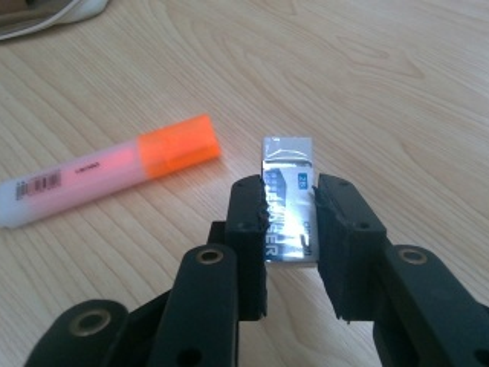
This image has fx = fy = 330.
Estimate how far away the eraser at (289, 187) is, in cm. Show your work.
True size ≈ 3.6 cm
Edge pixels: (287, 137), (292, 262)
Size in pixels = √((292 − 287)² + (262 − 137)²) = 125 px
Depth = focal length × true size / size in pixels = 330 × 3.6 / 125 = 9.5 cm
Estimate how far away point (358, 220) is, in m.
0.074
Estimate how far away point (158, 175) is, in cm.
17.3
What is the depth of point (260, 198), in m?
0.085
